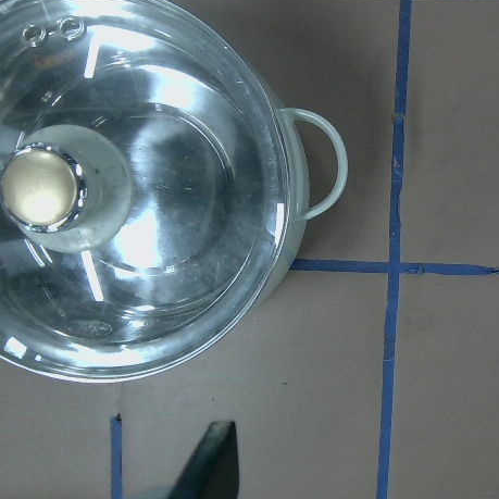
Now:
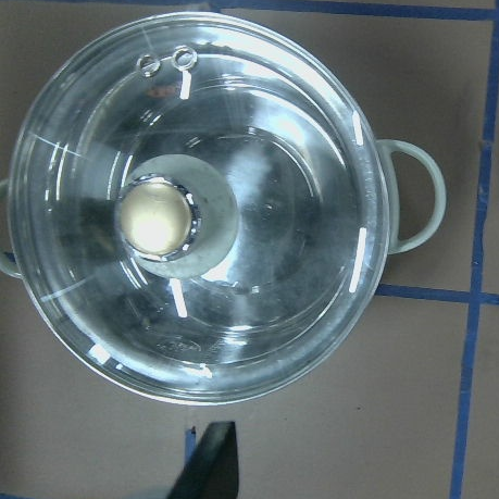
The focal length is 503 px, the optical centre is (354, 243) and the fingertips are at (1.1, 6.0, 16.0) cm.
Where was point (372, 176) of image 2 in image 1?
[272, 142]
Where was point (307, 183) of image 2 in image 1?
[218, 158]
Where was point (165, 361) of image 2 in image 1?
[72, 341]
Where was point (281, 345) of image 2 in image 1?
[191, 317]
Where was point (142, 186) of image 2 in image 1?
[26, 155]
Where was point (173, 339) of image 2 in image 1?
[82, 320]
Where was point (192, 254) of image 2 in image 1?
[84, 225]
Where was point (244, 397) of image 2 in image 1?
[152, 371]
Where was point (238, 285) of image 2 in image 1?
[152, 265]
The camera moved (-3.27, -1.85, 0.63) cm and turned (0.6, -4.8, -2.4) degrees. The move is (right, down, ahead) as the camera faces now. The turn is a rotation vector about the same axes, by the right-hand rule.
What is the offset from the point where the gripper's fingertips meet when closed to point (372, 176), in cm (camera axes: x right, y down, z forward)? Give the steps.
Same point in image 1: (272, 142)
Lens distortion: small
Without the rotation = (272, 142) rotated by (-0.6, 4.8, 2.4) degrees = (319, 146)
Parallax in x = 319 - 372 = -53 px
Pixels from centre = 319 - 354 = -35 px
Depth = (focal length * move right - pixels from centre * move ahead) / parallax = (503 * (-3.27) - (-35) * 0.63) / (-53) = (-1644.81 - (-22.05)) / (-53) = -1622.76 / (-53) = 30.6 cm
Right of the camera = (x - centre x) * depth / focal length = (372 - 354) * 30.6 / 503 = 1.1 cm
Down from the camera = (y - centre y) * depth / focal length = (176 - 243) * 30.6 / 503 = -4.1 cm
From the fingertips = (right, down, depth) - fingertips = (1.1, -4.1, 30.6) - (1.1, 6.0, 16.0) = (0.0, -10.1, 14.6) cm
Is that point where the fingertips would close? no
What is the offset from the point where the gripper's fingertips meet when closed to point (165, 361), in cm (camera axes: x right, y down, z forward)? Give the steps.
Same point in image 1: (72, 341)
Lens distortion: small
Without the rotation = (72, 341) rotated by (-0.6, 4.8, 2.4) degrees = (121, 332)
Parallax in x = 121 - 165 = -44 px
Pixels from centre = 121 - 354 = -233 px
Depth = (focal length * move right - pixels from centre * move ahead) / parallax = (503 * (-3.27) - (-233) * 0.63) / (-44) = (-1644.81 - (-146.79)) / (-44) = -1498.02 / (-44) = 34.0 cm
Right of the camera = (x - centre x) * depth / focal length = (165 - 354) * 34.0 / 503 = -12.8 cm
Down from the camera = (y - centre y) * depth / focal length = (361 - 243) * 34.0 / 503 = 8.0 cm
From the fingertips = (right, down, depth) - fingertips = (-12.8, 8.0, 34.0) - (1.1, 6.0, 16.0) = (-13.9, 2.0, 18.0) cm
Is that point where the fingertips would close? no
